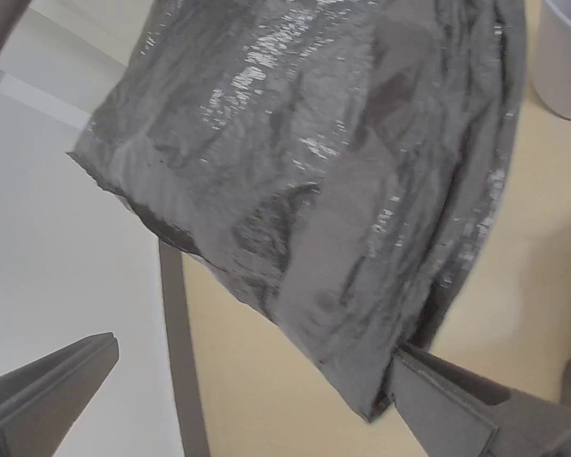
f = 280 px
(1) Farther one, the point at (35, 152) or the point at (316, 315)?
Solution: the point at (35, 152)
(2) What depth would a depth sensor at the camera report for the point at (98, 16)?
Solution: 36.9 centimeters
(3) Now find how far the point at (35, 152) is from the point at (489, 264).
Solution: 94.8 centimeters
